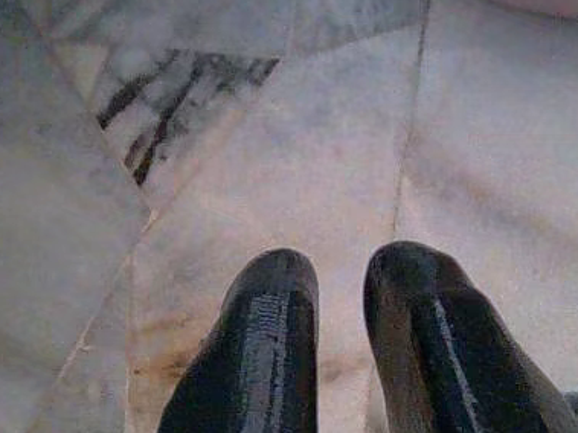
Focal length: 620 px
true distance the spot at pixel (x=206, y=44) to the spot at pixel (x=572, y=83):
403 mm.
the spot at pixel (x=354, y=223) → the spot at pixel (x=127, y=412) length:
322 mm.
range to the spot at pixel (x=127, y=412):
676 mm.
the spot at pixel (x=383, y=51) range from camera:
683 mm.
